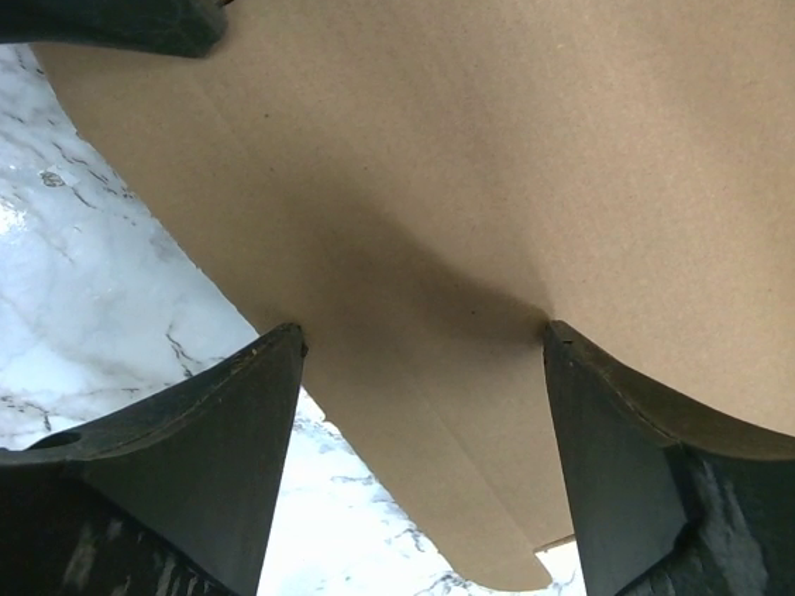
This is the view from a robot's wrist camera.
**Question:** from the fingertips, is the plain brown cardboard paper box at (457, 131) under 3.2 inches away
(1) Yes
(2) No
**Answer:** 1

